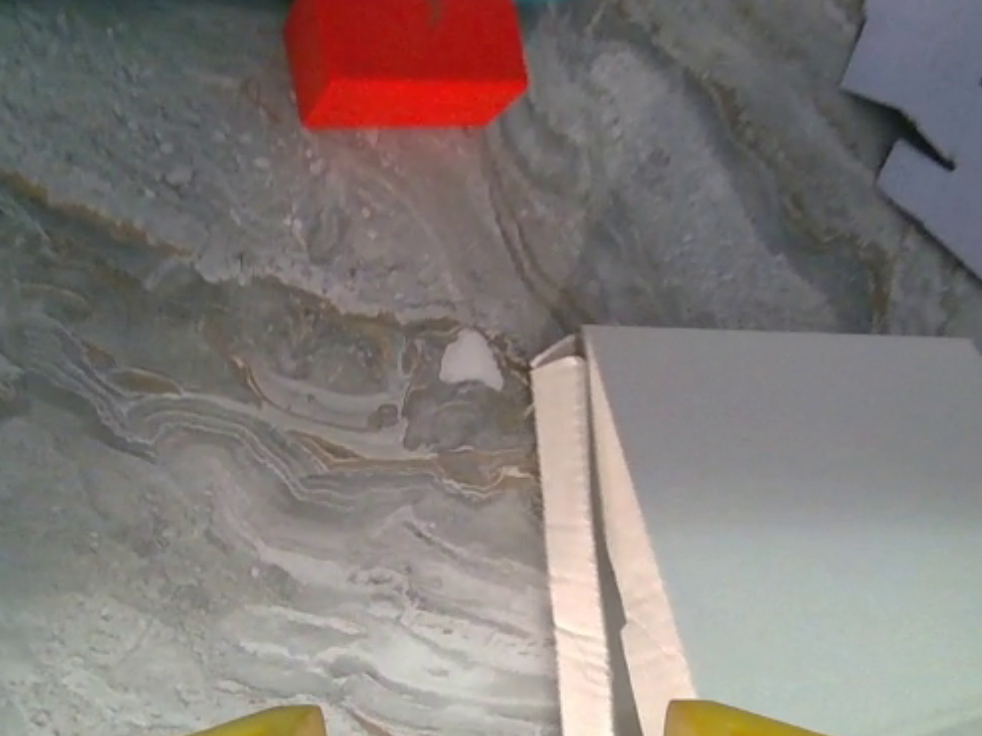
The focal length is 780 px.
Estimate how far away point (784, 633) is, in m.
0.204
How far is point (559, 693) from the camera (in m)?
0.253
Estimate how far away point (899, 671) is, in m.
0.214
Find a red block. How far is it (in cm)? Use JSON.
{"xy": [388, 52], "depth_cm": 20.2}
